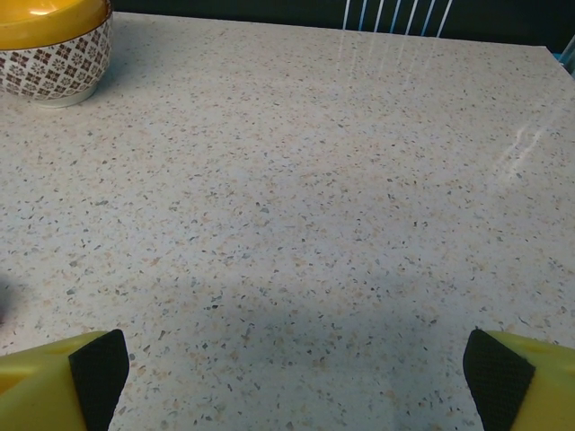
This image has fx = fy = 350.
For the tool tip to get to the orange bowl located at (49, 46), move it 15.4 cm to the left, 7.3 cm up and 17.8 cm forward.
